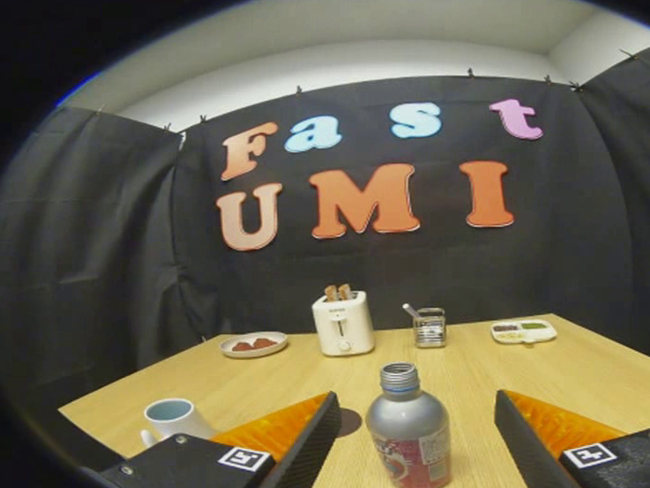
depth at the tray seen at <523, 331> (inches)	22.5
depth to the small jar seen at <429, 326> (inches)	25.5
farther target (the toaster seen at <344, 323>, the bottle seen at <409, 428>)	toaster
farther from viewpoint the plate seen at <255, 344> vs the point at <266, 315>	point at <266, 315>
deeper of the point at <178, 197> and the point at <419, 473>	point at <178, 197>
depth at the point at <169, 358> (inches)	32.0
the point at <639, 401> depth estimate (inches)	6.7
